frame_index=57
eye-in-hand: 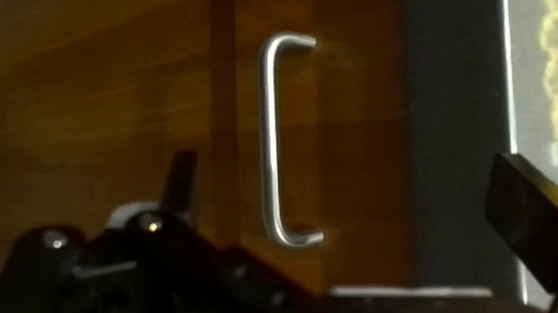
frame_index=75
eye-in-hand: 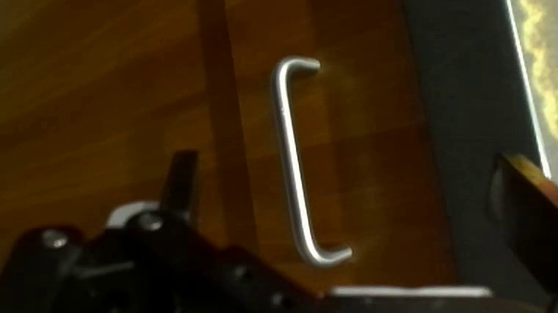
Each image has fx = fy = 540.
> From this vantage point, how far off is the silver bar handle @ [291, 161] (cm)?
24.6 cm, roughly.
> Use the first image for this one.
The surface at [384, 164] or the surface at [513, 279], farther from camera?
The surface at [384, 164] is the more distant one.
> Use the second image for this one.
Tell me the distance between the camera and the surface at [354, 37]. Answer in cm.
That's 25.8 cm.
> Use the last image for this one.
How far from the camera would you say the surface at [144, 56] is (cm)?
Looks like 37.7 cm.
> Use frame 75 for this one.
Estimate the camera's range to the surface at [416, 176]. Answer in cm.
It's about 24.1 cm away.
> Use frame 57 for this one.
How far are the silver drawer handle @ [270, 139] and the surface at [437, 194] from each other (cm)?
approx 7.6 cm
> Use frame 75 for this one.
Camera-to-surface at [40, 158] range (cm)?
Somewhere near 48.4 cm.
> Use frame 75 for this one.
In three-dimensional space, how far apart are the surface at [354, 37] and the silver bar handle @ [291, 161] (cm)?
About 6.8 cm apart.
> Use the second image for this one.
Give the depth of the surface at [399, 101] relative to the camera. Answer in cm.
It's 24.4 cm away.
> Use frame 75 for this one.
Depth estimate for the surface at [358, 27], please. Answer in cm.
Its depth is about 25.7 cm.
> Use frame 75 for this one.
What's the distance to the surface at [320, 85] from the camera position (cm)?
Around 27.3 cm.
